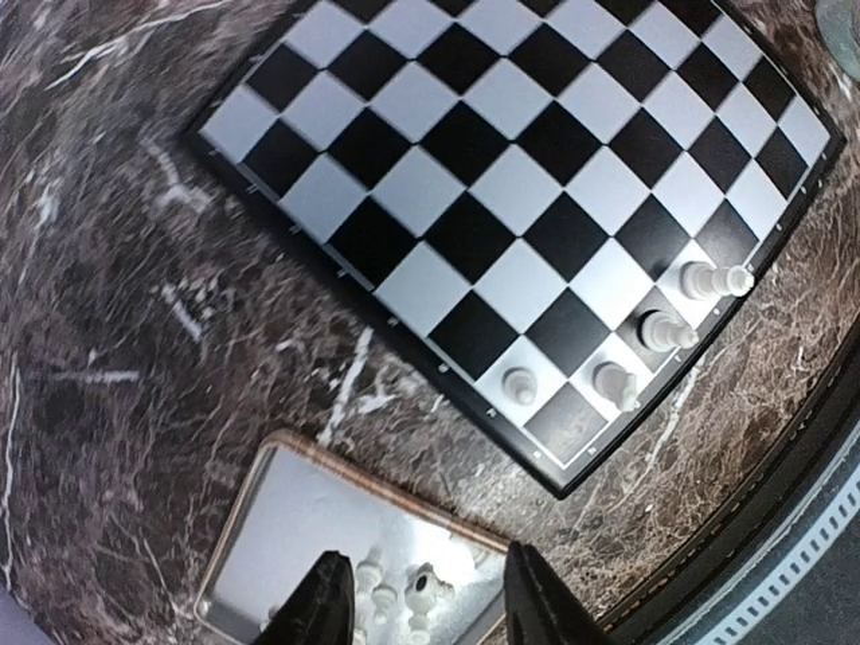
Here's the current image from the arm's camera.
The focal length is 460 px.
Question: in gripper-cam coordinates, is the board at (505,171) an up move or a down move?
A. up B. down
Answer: A. up

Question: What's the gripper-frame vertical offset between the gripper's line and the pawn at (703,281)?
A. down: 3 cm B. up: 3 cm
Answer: B. up: 3 cm

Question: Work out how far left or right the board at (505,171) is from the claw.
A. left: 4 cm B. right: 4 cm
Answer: B. right: 4 cm

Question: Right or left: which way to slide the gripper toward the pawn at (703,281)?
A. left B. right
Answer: B. right

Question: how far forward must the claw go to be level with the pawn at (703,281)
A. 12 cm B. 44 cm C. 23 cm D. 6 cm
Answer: A. 12 cm

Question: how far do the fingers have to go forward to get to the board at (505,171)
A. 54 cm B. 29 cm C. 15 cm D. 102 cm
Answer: C. 15 cm

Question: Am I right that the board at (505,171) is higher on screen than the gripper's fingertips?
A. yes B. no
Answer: A. yes

